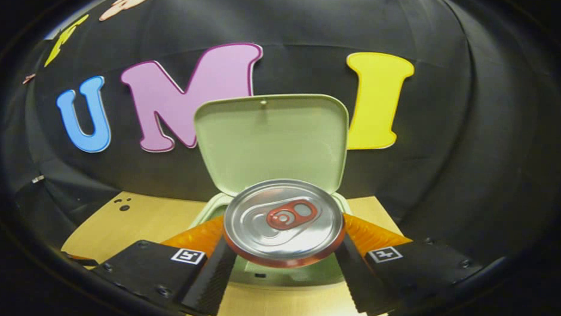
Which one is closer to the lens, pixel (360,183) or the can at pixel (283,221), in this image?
the can at pixel (283,221)
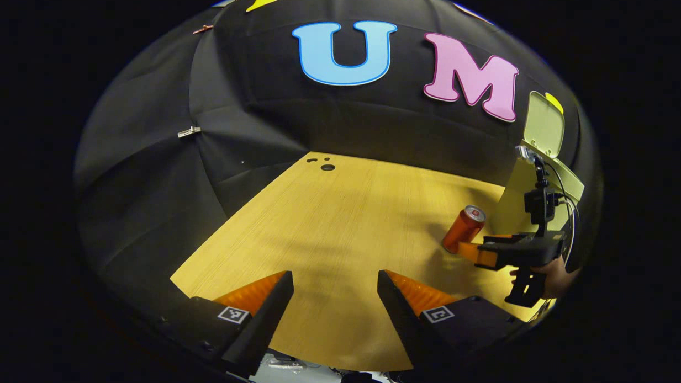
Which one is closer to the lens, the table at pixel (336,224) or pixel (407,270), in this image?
pixel (407,270)
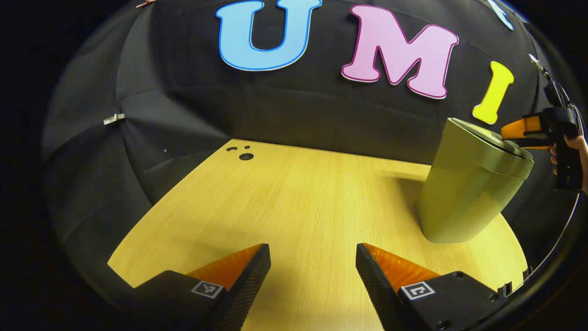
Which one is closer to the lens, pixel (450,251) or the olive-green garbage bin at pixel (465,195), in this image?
the olive-green garbage bin at pixel (465,195)
